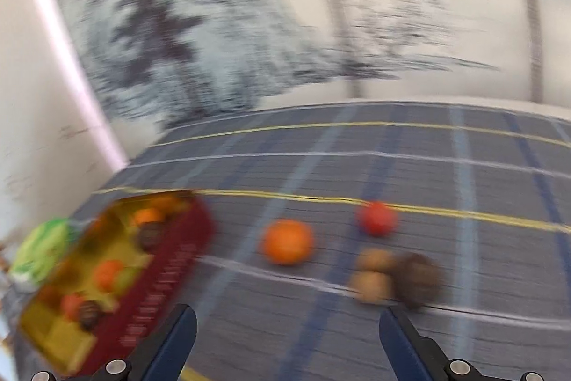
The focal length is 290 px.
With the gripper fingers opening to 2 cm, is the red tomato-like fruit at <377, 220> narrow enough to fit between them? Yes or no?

no

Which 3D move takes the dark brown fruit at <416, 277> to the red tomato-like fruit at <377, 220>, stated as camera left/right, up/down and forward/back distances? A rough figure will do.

left by 1 cm, up by 4 cm and forward by 6 cm

